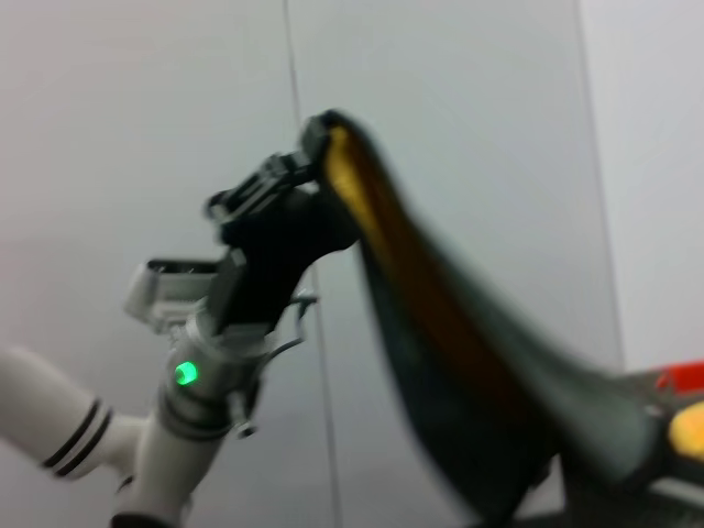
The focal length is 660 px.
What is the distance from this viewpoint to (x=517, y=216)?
858mm

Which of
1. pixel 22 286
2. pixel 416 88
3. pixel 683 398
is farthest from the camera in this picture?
pixel 416 88

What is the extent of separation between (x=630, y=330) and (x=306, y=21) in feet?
1.85

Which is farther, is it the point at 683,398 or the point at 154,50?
the point at 154,50

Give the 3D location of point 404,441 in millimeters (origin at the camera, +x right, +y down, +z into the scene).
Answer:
(52, 205, 776)

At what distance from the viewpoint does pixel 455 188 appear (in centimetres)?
84.0

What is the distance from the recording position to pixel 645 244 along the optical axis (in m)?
0.83

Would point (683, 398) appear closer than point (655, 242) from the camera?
Yes

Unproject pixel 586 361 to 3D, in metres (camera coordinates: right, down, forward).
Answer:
(0.290, 0.122, 0.855)

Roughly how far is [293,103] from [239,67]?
0.243 feet

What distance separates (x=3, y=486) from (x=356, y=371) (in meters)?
0.38

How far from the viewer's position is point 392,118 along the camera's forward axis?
829 millimetres

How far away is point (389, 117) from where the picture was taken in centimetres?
82.9

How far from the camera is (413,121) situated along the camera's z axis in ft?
2.74

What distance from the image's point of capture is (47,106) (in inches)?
28.62

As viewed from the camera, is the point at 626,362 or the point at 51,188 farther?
the point at 626,362

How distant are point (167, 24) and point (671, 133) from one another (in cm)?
59.8

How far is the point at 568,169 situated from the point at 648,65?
0.15 meters

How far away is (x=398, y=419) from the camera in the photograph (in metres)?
0.78

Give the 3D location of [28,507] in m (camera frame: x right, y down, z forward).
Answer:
(-0.327, 0.239, 0.662)

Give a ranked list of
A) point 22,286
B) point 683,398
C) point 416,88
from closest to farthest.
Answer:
point 683,398
point 22,286
point 416,88

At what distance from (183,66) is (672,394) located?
1.990 feet

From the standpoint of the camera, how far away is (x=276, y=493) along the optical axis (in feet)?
2.40
